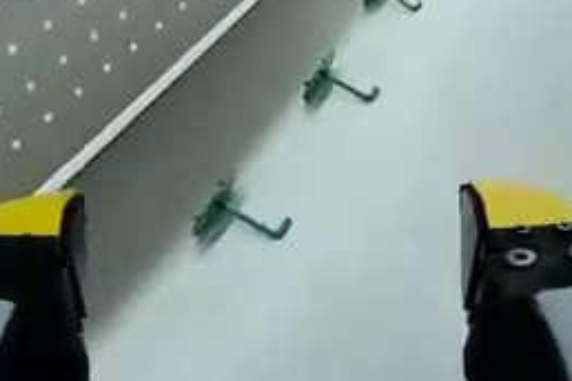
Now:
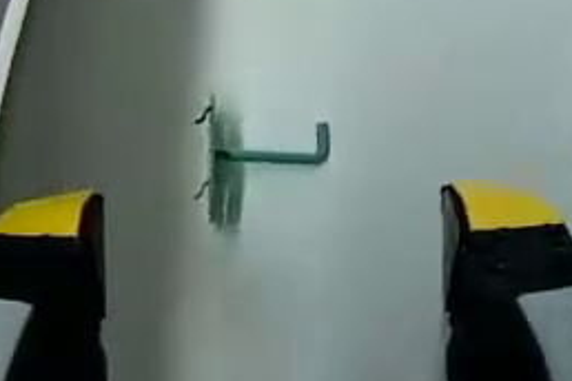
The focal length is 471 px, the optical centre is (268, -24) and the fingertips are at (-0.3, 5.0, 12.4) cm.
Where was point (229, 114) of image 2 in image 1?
[241, 192]
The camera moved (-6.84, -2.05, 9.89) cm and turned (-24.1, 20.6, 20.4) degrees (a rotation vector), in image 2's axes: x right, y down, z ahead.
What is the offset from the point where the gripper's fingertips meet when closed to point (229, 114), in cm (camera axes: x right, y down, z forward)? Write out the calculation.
Same point in image 1: (241, 192)
Lens distortion: too large to triangulate
Depth by eye ≈ 16.6 cm
Right of the camera = (x - centre x) · depth / focal length = (229 - 268) · 16.6 / 471 = -1.4 cm
Down from the camera = (y - centre y) · depth / focal length = (114 - (-24)) · 16.6 / 471 = 4.9 cm
Offset = (right, down, depth) - fingertips = (-1.4, 4.9, 16.6) - (-0.3, 5.0, 12.4) = (-1.1, -0.1, 4.2) cm
Is that point where the fingertips would close? no
